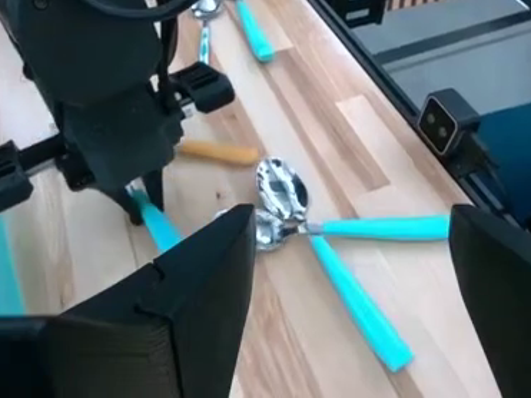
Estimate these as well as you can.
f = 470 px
- Would a move to the left bring the gripper in line with the teal-and-silver handle seen at (x=387, y=342)? Format: JSON
- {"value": false}
- In the camera on the hand, the teal-and-silver handle seen at (x=387, y=342) is how much up or down from the gripper center line in inches? Format: JSON Positive means up.
- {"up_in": -6.9}
- From the tips of the fingers, how far forward along the approach axis is the teal-and-silver handle seen at (x=387, y=342) in inches? Format: JSON
- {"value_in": 5.9}
